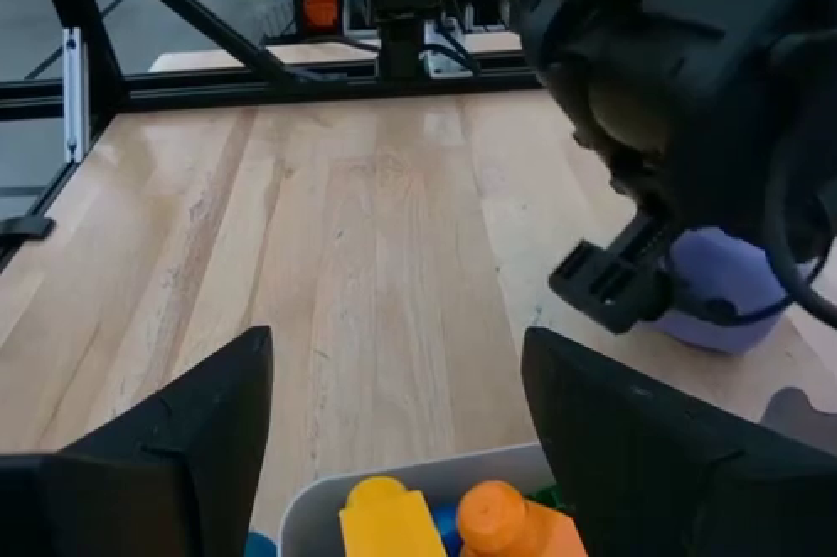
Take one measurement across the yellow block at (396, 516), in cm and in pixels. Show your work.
True span ≈ 3.2 cm
Edge pixels: (341, 516), (430, 516)
Span in the image = 430 − 341 = 89 px
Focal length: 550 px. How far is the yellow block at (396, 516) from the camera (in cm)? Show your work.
Distance = focal length × true span ÷ span in the image = 550 × 3.2 ÷ 89 = 19.8 cm
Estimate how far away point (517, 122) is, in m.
0.578
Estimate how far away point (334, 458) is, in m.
0.314
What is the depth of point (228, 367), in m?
0.085
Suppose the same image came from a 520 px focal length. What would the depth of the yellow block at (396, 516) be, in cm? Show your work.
Distance = focal length × true span ÷ span in the image = 520 × 3.2 ÷ 89 = 18.7 cm
